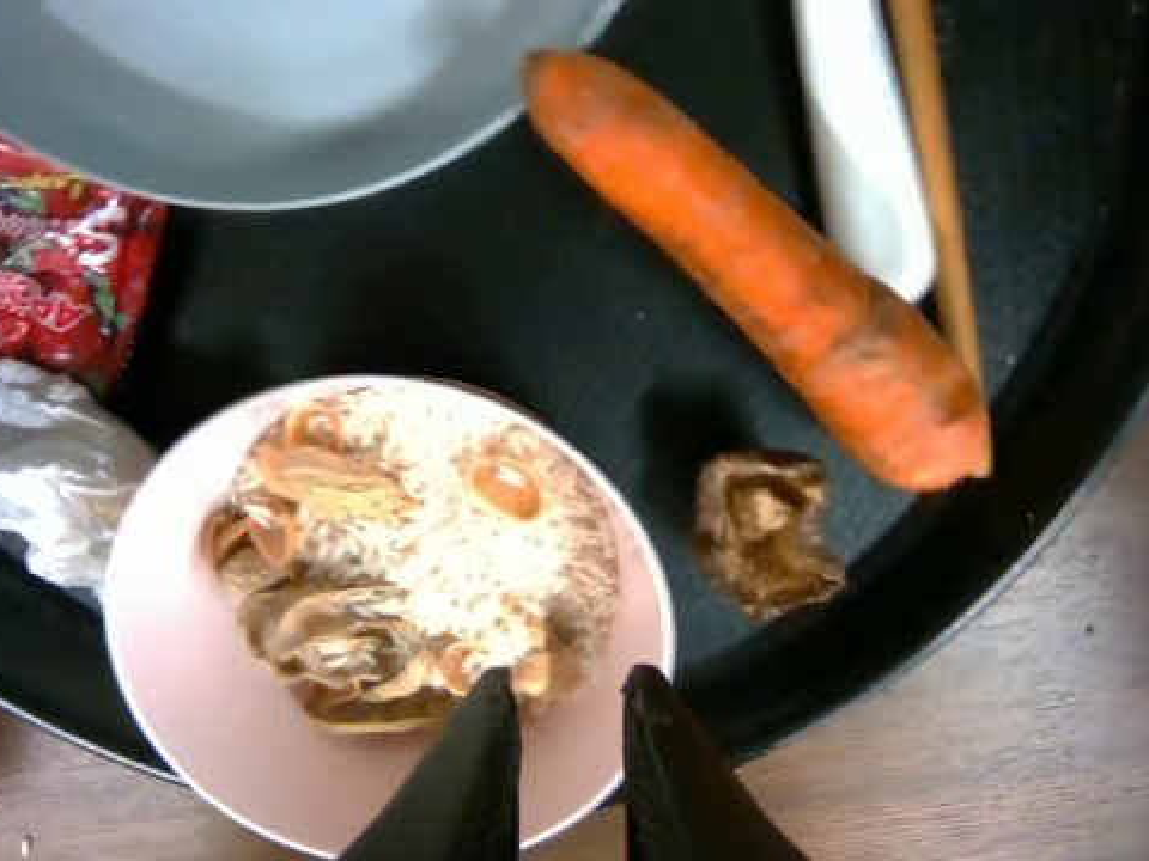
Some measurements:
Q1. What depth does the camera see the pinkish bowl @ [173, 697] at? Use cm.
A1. 17.7 centimetres.

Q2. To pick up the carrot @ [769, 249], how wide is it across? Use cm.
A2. 2.3 centimetres.

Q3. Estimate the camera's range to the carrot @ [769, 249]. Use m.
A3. 0.155 metres.

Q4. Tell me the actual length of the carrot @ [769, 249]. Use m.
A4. 0.124 metres.

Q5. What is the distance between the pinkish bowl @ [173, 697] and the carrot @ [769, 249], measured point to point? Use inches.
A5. 6.5 inches.

